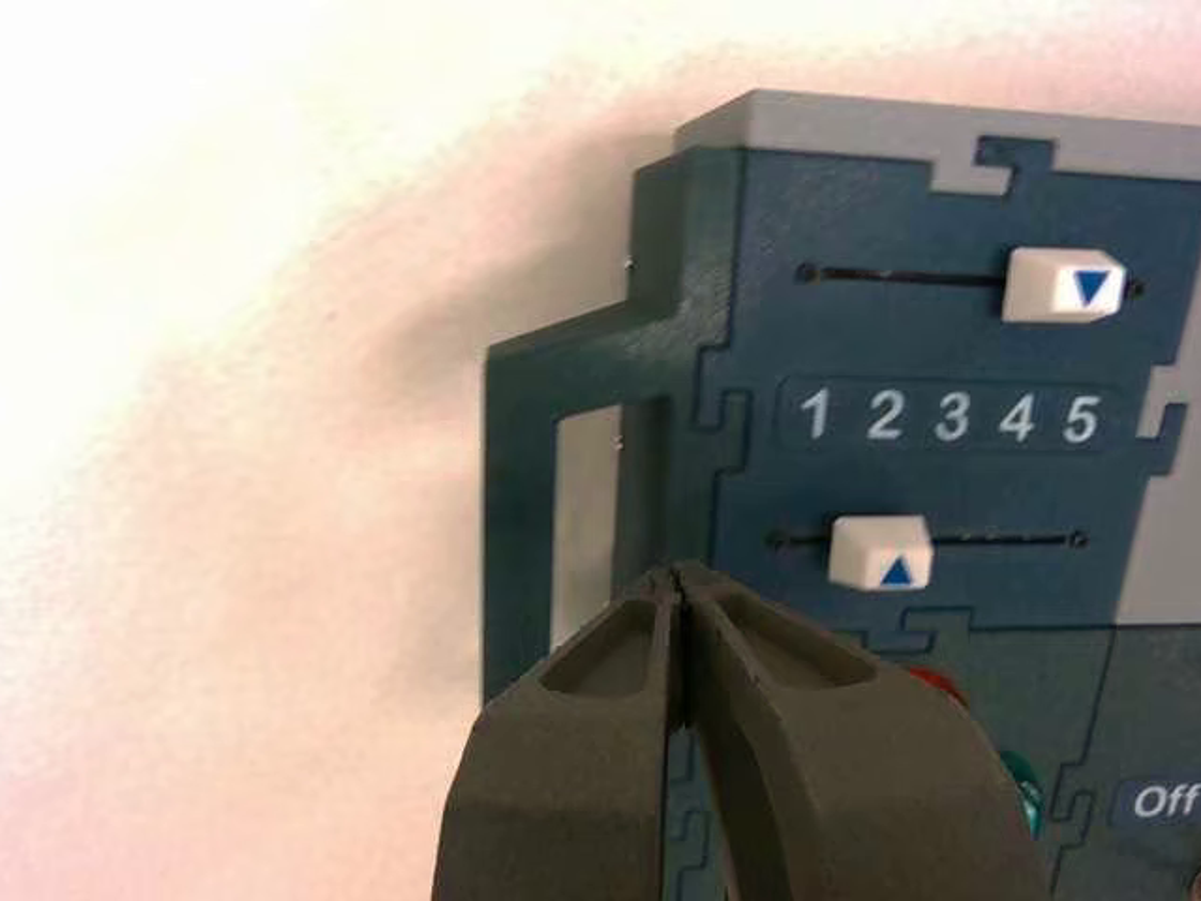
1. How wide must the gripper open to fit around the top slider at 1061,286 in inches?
About 0.6 inches
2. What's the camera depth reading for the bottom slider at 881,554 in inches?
About 6.4 inches
